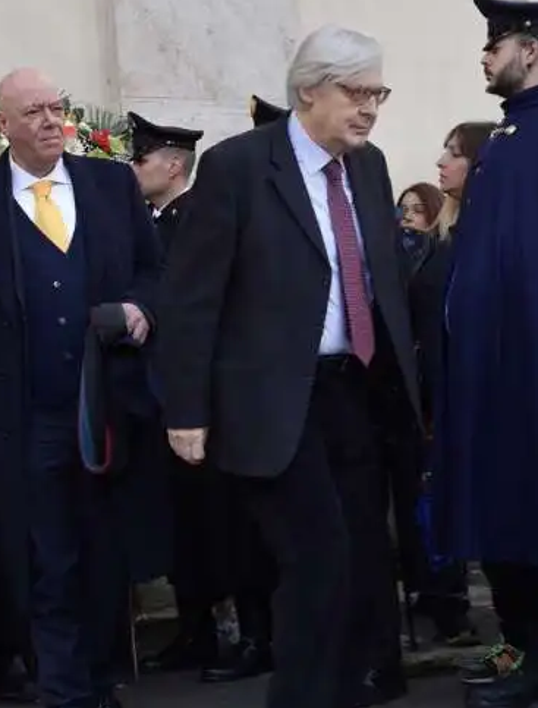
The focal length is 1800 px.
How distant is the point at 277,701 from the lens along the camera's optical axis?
14.2ft

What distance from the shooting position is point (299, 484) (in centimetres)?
428

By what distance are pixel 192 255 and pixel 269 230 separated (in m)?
0.19

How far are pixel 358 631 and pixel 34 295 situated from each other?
4.39 ft

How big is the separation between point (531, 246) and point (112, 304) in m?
1.18

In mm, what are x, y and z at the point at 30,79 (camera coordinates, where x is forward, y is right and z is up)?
(5022, -659, 756)

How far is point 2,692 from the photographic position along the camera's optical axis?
6.10 m

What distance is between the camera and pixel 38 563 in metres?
5.00

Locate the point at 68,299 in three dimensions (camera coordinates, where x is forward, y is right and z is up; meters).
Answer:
(5.05, -0.56, 0.15)

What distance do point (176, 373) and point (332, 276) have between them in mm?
442

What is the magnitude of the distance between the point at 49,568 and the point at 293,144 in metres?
1.38

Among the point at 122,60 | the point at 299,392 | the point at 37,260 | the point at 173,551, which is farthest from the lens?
the point at 122,60

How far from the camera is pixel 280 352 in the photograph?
4295mm

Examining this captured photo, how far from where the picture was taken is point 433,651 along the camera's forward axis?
6.51 metres

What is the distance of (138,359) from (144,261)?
14.8 inches

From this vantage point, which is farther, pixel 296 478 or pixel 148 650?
pixel 148 650

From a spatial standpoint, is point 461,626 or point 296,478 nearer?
point 296,478

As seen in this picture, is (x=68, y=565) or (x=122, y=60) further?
(x=122, y=60)

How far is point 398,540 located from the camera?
6.73m

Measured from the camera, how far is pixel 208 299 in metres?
4.30

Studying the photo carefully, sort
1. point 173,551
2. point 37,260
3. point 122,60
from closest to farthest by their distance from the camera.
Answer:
point 37,260
point 173,551
point 122,60

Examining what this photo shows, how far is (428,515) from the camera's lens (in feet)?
18.9

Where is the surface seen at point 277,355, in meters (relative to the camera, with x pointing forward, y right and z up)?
(4.30, 0.02, 0.00)
